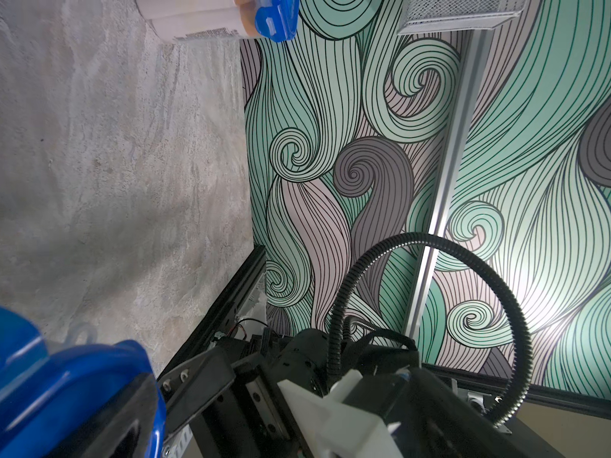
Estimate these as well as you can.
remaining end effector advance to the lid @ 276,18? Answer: 0.222 metres.
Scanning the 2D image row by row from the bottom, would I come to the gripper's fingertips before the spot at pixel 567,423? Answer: No.
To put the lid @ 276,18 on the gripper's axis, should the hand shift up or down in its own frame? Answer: Up.
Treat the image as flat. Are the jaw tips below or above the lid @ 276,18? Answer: Below.
